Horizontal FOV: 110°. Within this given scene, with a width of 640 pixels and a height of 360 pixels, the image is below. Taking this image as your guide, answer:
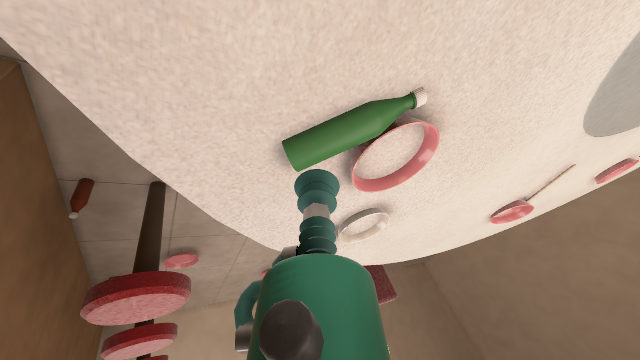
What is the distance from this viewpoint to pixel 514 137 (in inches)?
21.29

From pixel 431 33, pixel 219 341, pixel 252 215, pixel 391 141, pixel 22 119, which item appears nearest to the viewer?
pixel 431 33

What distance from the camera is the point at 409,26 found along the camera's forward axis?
257 millimetres

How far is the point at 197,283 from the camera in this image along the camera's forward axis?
2.49 meters

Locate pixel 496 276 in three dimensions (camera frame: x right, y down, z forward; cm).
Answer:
(356.2, 194.7, 458.2)

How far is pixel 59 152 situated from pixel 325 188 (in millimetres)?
1496

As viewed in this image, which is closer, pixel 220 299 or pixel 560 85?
pixel 560 85

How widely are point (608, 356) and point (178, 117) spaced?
6067mm

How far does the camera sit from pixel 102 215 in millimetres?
1370

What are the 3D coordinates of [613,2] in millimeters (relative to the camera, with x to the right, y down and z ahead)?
(424, -256, 328)

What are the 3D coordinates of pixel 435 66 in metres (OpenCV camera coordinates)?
(0.158, -0.155, 0.310)

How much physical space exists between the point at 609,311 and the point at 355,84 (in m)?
5.70

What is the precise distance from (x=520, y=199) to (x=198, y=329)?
3545mm

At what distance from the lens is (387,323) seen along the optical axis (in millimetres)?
4173

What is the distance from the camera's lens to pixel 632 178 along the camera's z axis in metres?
3.34

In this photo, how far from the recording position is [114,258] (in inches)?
67.33

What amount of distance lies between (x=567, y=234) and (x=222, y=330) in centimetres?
561.2

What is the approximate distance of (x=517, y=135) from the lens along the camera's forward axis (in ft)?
1.76

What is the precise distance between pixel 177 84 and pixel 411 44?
266mm

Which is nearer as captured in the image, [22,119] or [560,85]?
[560,85]

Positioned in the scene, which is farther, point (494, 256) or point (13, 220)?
point (494, 256)

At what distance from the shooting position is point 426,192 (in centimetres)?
61.3

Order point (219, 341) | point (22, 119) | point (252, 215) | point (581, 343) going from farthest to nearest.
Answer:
point (581, 343), point (219, 341), point (22, 119), point (252, 215)
